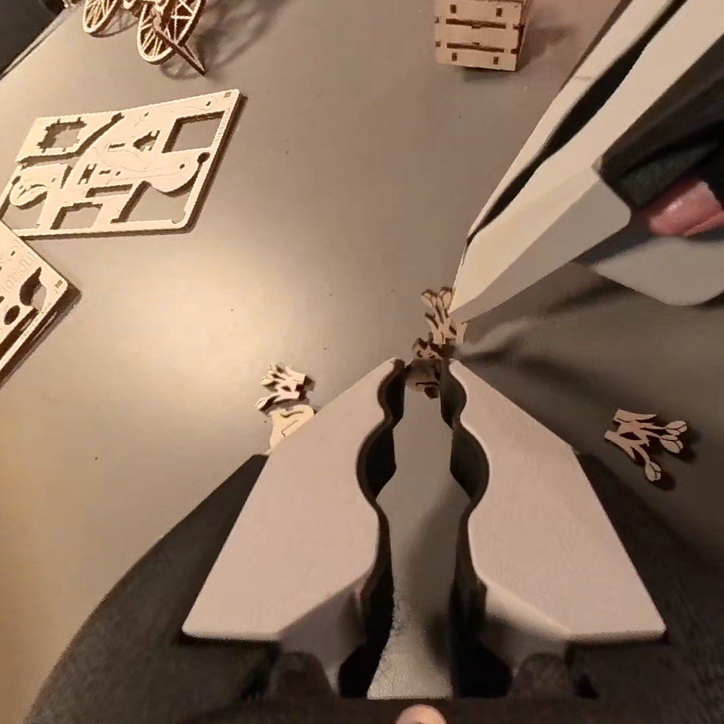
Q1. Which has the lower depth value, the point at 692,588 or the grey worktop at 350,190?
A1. The point at 692,588

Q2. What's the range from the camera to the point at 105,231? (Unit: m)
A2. Approx. 0.283 m

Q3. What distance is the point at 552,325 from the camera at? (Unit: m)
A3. Approx. 0.155 m

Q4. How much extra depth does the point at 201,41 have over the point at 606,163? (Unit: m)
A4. Approx. 0.244 m

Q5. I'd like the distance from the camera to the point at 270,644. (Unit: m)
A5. Approx. 0.061 m

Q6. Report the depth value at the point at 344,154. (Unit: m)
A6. Approx. 0.236 m

